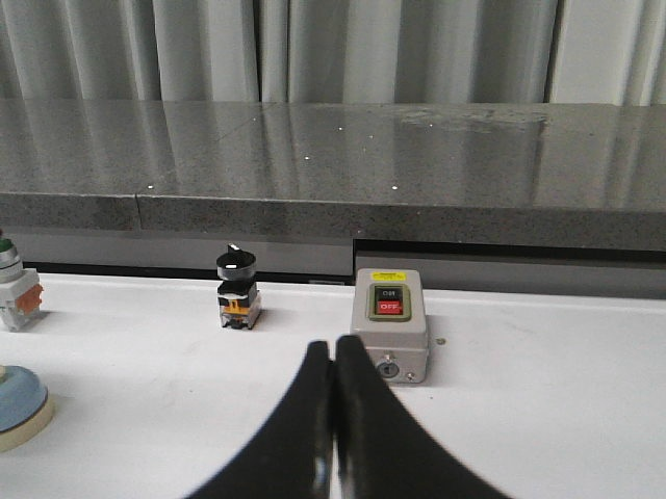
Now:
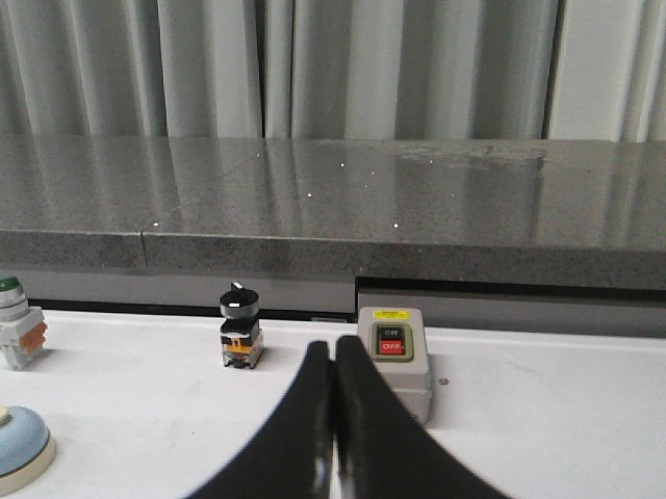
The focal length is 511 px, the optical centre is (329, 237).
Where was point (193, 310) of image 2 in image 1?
[190, 273]
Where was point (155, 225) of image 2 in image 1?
[150, 187]
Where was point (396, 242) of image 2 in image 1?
[395, 204]
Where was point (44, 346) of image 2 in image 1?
[40, 308]
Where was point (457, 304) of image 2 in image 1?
[455, 266]
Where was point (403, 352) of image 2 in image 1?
[400, 312]
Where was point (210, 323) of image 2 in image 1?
[208, 286]
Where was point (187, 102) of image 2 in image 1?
[181, 65]
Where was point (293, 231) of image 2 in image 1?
[290, 193]
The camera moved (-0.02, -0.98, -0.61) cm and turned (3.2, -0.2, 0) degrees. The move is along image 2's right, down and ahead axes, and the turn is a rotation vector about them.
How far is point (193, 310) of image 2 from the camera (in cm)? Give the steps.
Same point in image 1: (190, 273)
Lens distortion: small
With the camera's turn undone = (190, 273) rotated by (-3.2, 0.2, 0) degrees = (191, 302)
Parallax in y = 302 - 310 = -8 px, too small to triangulate
Depth by eye ≈ 57.1 cm
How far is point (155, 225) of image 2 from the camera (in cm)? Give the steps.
Same point in image 1: (150, 187)
Lens distortion: small
With the camera's turn undone = (150, 187) rotated by (-3.2, 0.2, 0) degrees = (153, 216)
Parallax in y = 216 - 225 = -9 px, too small to triangulate
Depth by eye ≈ 55.7 cm
